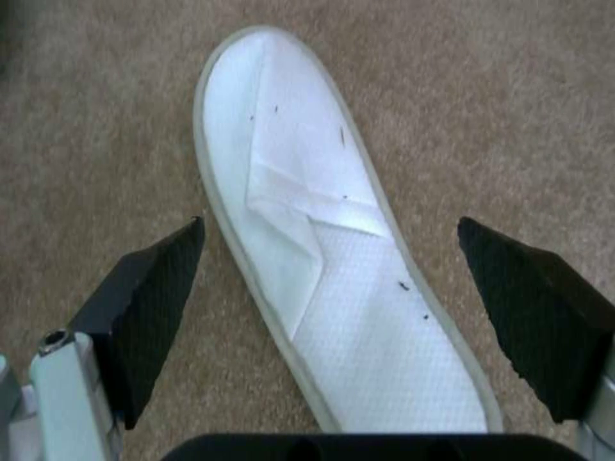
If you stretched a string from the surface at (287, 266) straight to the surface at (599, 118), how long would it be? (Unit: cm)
27.2 centimetres
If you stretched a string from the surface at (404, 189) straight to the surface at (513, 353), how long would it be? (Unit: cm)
14.5 centimetres
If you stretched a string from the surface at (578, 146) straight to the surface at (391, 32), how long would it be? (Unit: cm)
16.8 centimetres
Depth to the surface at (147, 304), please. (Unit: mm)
84 millimetres
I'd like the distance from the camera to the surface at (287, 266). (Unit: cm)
18.9 centimetres
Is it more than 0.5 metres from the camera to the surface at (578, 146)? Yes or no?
No
